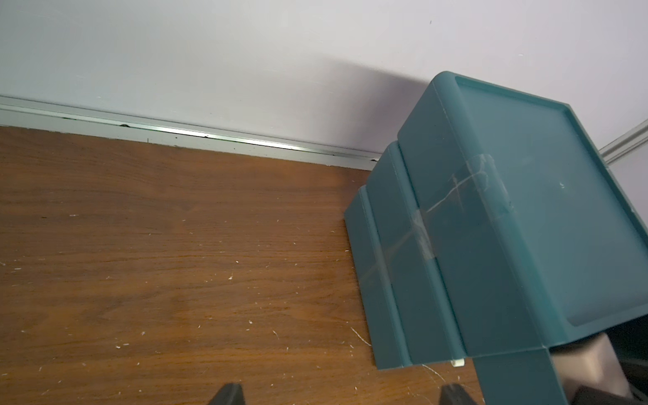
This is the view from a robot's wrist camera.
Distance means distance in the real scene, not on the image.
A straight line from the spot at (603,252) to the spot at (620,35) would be 347 mm long.
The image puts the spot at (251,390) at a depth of 277 mm.
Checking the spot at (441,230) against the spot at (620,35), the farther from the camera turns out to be the spot at (620,35).
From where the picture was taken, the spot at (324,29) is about 327 mm away.
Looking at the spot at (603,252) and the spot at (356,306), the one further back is the spot at (356,306).
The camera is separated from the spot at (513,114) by 238 mm.
